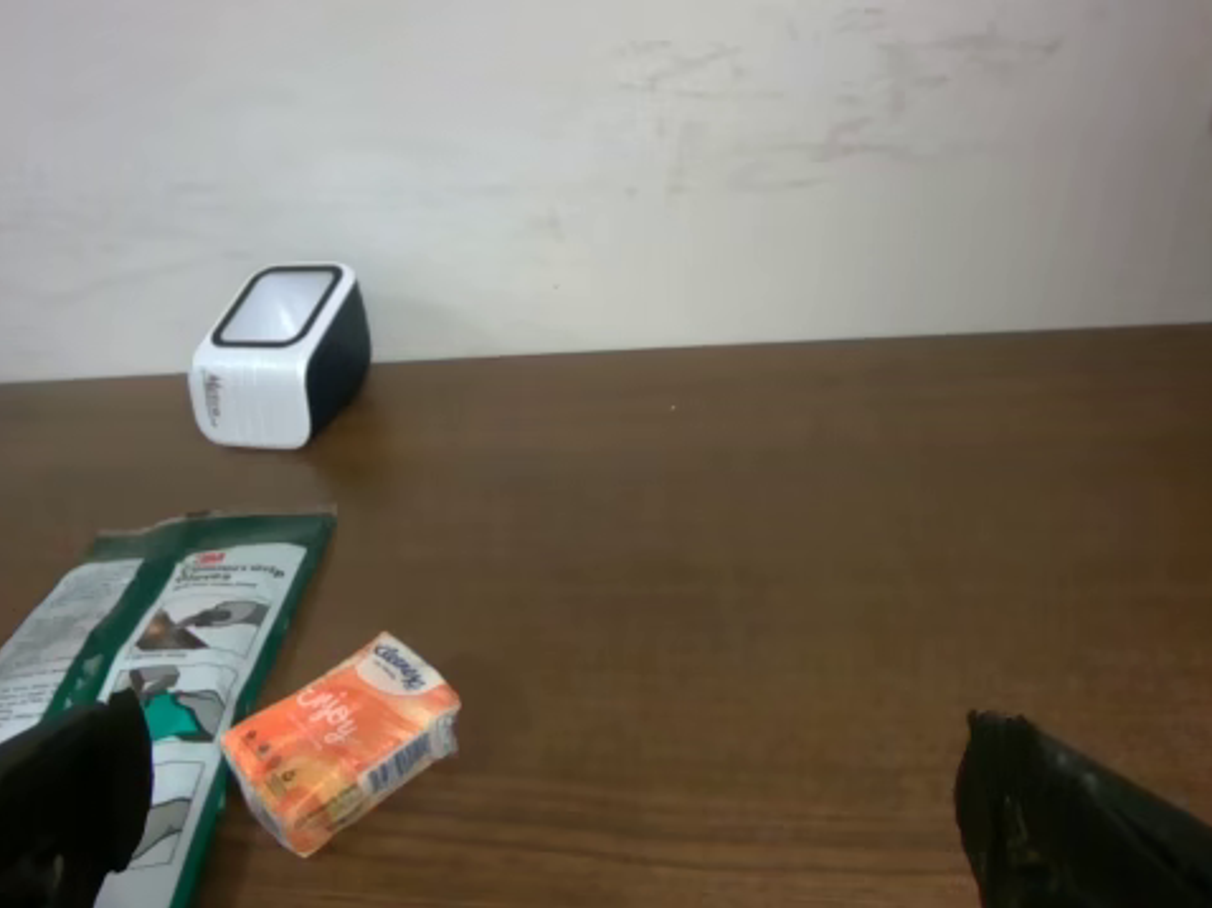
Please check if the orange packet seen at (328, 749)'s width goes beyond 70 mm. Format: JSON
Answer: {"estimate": false}
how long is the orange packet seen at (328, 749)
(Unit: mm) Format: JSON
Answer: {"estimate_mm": 76}
